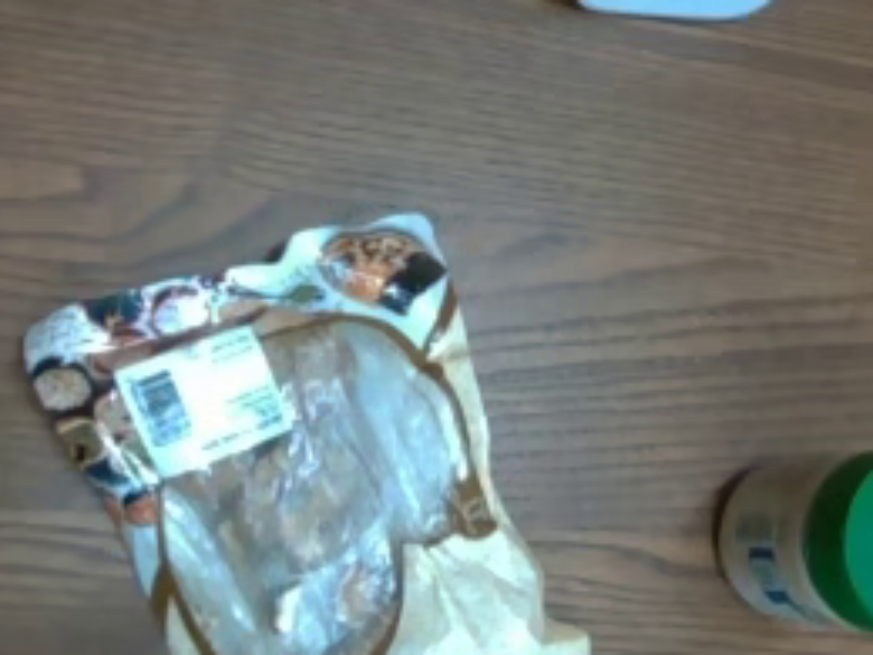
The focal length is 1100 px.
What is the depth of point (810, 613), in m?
0.411
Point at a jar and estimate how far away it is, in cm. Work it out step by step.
Pixel: (854, 535)
Opposite edges: (856, 455), (856, 629)
Span in pixels = 629 - 455 = 174 px
Actual span ~ 6.2 cm
Depth = focal length * actual span / span in pixels = 1100 * 6.2 / 174 = 39.2 cm
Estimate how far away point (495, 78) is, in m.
0.433
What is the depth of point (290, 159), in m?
0.409
